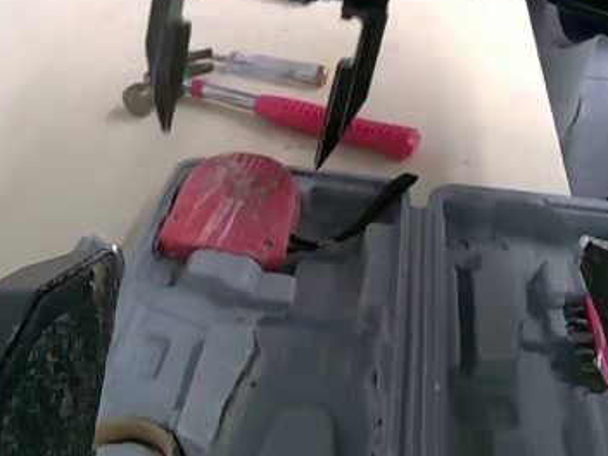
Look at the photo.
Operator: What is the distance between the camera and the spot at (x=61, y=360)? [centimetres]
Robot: 8 centimetres
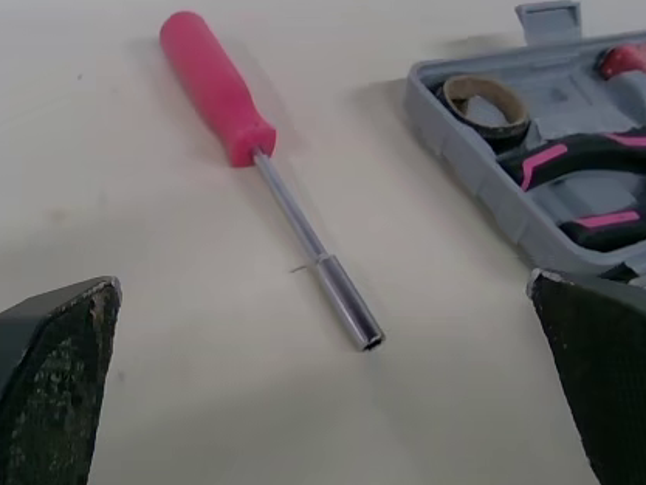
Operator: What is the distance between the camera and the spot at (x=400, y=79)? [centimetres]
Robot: 26 centimetres
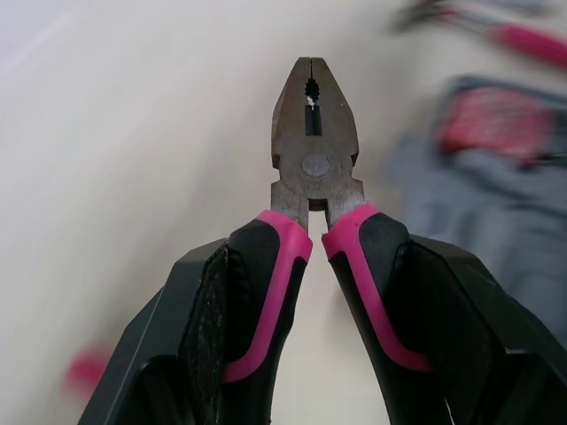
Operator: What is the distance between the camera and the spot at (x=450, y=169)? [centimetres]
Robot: 21 centimetres
